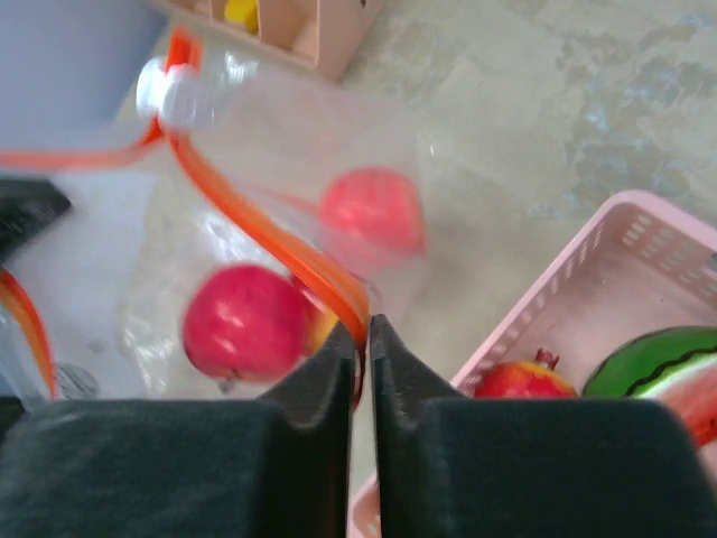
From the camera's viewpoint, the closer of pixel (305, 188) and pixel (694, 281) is pixel (694, 281).
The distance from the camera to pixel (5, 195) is 6.4 inches.
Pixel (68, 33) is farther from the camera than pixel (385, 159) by 4.2 inches.
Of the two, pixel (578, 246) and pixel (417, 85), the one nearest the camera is pixel (578, 246).
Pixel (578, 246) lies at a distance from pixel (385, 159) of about 8.2 inches.
